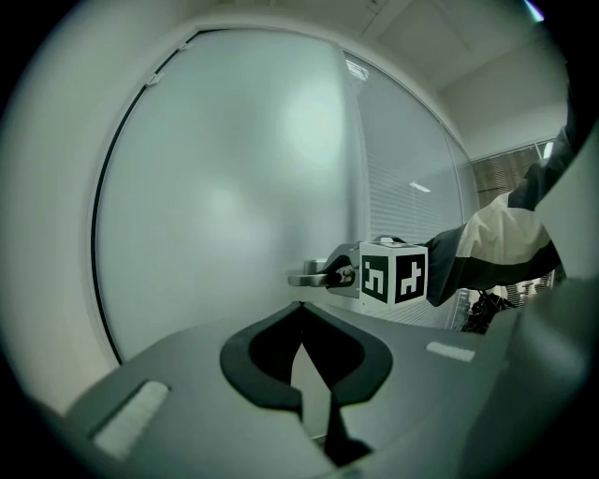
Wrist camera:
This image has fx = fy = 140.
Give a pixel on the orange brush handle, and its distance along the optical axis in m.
not in the image
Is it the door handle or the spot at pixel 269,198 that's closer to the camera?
door handle
